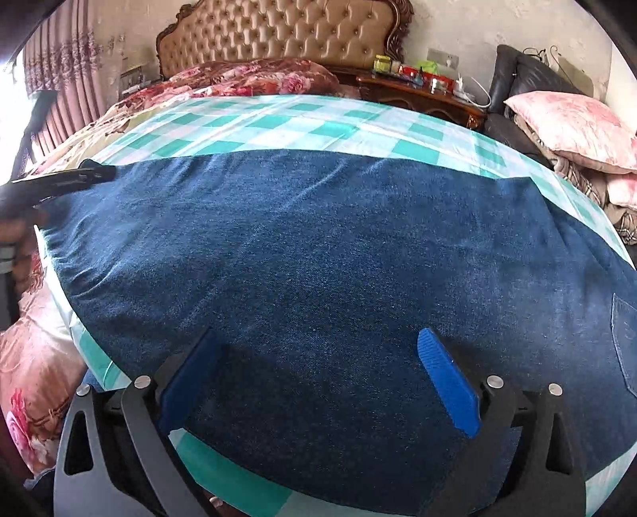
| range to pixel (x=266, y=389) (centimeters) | 9.1 |
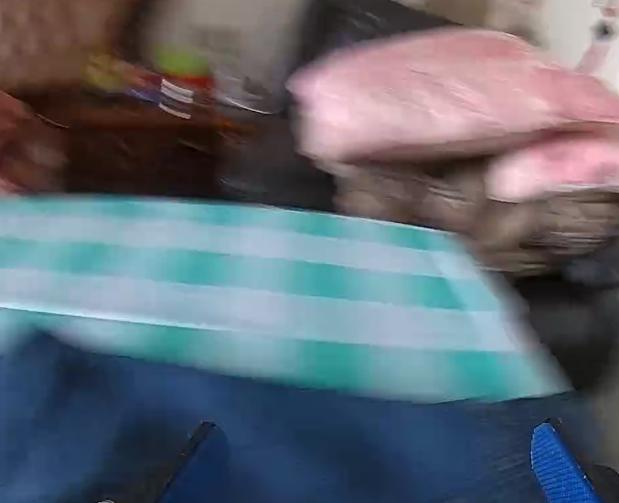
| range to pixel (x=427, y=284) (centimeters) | 37.8 |
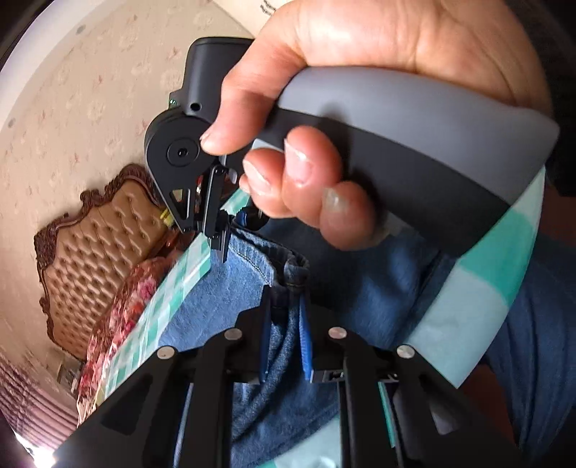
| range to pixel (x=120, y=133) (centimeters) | 110.3 |
